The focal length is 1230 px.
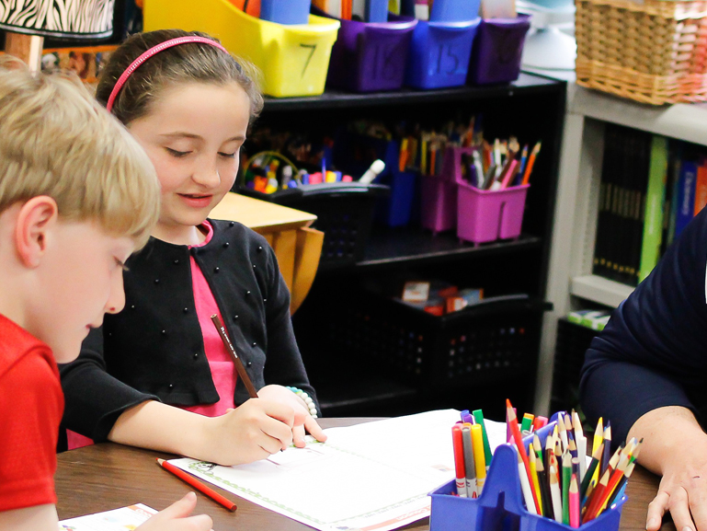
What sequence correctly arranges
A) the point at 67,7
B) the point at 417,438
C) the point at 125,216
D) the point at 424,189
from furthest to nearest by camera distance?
the point at 424,189
the point at 67,7
the point at 417,438
the point at 125,216

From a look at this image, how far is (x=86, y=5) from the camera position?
2.18m

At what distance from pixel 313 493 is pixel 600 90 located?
194cm

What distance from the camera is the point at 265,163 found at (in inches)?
107

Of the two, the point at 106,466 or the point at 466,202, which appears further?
the point at 466,202

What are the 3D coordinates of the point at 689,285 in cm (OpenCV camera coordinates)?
(44, 3, 158)

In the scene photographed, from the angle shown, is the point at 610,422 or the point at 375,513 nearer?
the point at 375,513

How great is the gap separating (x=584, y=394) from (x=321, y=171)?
4.35 ft

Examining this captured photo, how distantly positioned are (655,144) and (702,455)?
5.82 ft

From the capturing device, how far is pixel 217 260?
1572 mm

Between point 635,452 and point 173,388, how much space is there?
0.68 meters

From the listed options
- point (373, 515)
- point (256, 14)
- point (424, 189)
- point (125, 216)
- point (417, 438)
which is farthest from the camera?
point (424, 189)

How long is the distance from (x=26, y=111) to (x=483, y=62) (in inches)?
83.5

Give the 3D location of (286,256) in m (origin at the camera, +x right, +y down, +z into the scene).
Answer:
(-0.13, -0.02, 2.37)

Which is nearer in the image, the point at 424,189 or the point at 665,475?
the point at 665,475

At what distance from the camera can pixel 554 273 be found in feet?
10.4

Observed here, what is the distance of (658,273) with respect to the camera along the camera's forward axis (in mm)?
1634

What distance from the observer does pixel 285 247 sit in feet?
7.75

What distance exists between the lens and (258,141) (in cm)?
280

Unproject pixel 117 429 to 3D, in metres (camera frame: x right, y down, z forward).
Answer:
(-0.25, 0.17, 1.32)

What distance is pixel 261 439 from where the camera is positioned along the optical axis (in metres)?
1.25

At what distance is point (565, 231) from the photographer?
3.14m

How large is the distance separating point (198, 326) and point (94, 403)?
22cm
